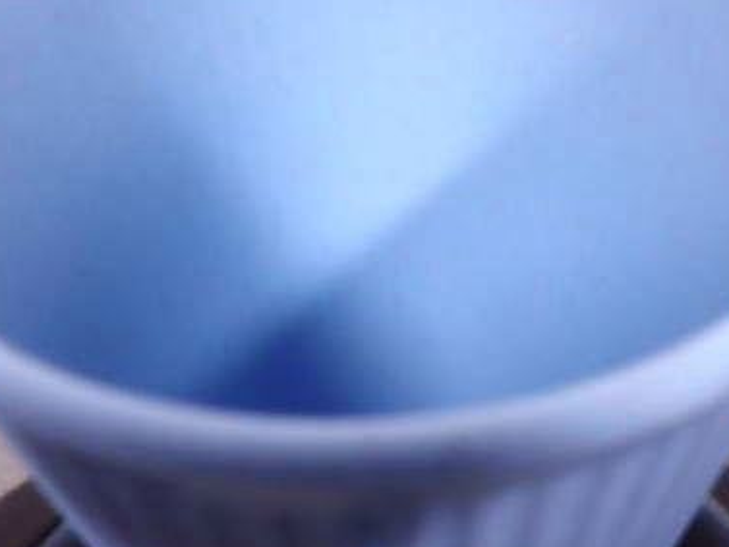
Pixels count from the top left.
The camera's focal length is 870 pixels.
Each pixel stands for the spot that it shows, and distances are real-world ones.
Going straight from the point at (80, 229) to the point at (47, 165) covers 0.9 centimetres.
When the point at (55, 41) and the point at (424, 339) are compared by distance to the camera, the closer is the point at (55, 41).
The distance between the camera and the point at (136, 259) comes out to 10.8 centimetres.
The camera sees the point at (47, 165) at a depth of 9.3 centimetres.
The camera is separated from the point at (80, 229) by 9.9 centimetres.
